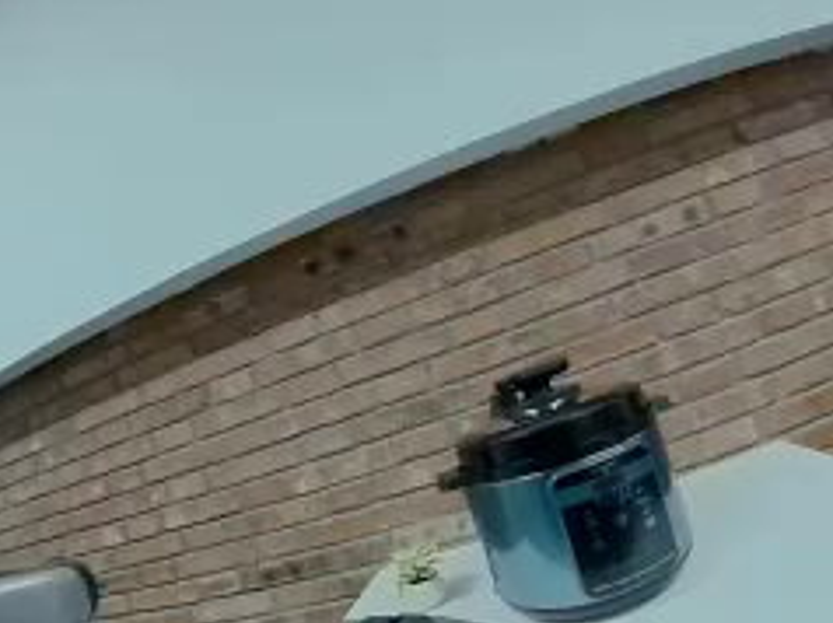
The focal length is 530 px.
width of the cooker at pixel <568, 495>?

22.6 centimeters.

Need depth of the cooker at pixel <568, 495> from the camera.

50.0 centimeters.

